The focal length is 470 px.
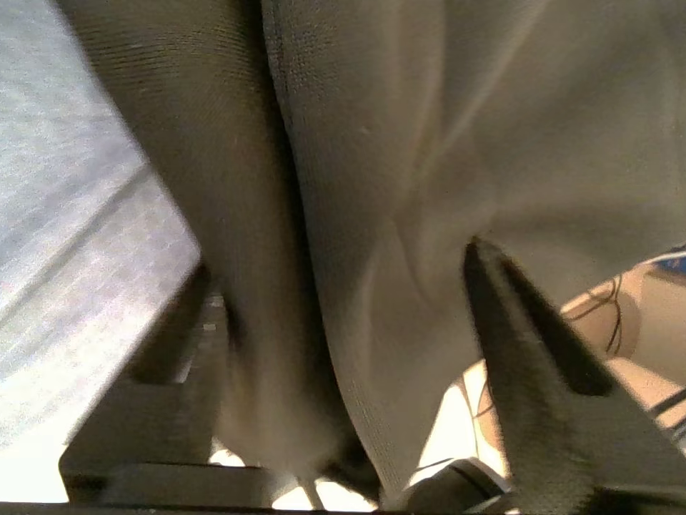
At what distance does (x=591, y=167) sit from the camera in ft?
0.677

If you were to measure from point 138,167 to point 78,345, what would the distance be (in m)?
0.071

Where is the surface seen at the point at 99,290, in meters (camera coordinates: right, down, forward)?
(-0.087, 0.012, 0.160)

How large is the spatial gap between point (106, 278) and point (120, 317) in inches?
0.69

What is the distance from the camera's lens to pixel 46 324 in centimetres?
15.4

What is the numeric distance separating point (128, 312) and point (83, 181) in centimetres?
5.3

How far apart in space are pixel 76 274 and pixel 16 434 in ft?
0.250

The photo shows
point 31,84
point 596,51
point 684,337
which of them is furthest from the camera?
point 684,337

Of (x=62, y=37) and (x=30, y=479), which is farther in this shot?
(x=30, y=479)

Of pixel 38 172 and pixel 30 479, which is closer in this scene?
pixel 38 172

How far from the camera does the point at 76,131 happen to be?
13.8cm

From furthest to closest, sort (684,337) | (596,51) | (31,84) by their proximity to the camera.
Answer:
1. (684,337)
2. (596,51)
3. (31,84)

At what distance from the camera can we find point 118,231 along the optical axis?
0.507ft

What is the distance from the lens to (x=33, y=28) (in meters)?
0.127

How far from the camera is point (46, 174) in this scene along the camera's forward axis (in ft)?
0.450

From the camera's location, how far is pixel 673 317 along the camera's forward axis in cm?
128.1

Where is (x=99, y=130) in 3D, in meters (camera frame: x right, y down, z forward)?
(-0.076, -0.040, 0.141)

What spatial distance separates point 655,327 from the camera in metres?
1.319

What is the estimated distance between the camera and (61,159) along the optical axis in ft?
0.454

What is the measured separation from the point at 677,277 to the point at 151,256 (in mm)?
1436

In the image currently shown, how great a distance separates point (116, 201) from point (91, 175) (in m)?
0.011

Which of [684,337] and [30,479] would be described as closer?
[30,479]

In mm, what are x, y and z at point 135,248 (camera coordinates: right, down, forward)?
(-74, -3, 160)
